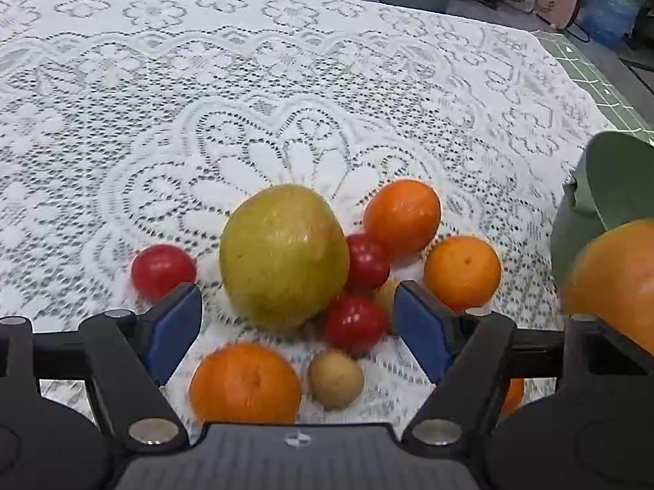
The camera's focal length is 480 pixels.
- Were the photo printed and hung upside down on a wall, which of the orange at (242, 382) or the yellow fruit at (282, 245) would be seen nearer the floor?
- the yellow fruit
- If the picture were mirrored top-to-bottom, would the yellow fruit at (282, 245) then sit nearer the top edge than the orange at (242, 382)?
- no
